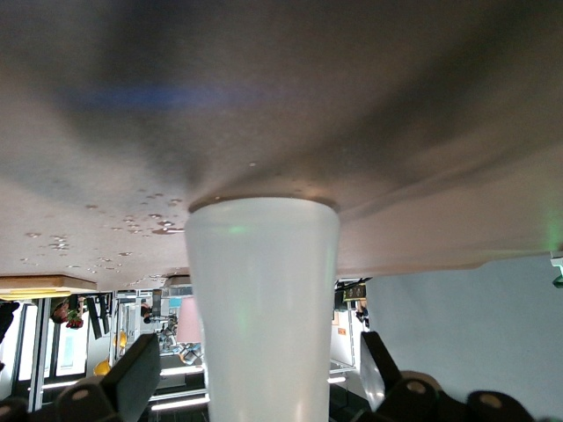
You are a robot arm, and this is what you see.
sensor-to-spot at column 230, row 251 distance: 4.8 in
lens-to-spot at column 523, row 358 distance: 48.7 in
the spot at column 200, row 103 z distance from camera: 2.5 in
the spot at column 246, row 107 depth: 2.6 in
